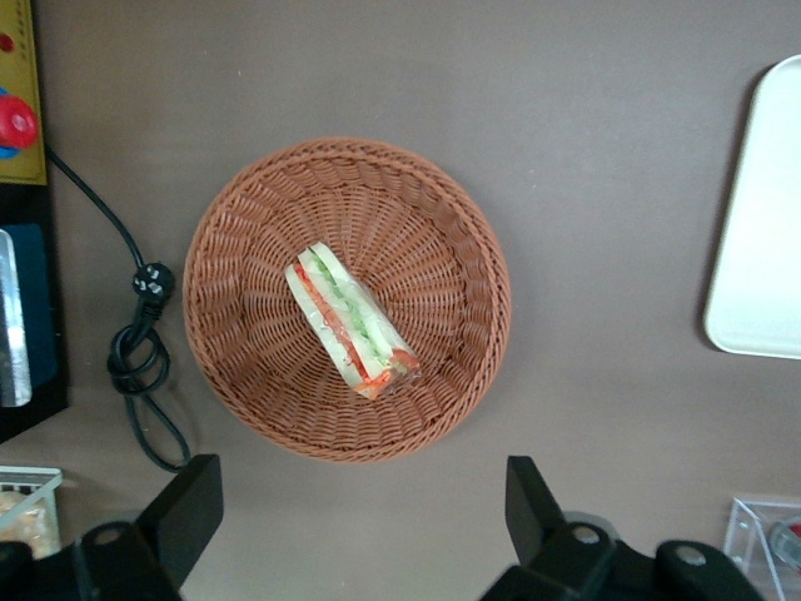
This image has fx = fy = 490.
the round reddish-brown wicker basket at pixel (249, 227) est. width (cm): 29.1
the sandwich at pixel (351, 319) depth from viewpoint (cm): 39.0
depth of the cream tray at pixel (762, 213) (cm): 44.3
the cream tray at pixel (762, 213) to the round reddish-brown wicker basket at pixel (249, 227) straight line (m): 0.474
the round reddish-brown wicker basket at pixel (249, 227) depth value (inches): 17.8
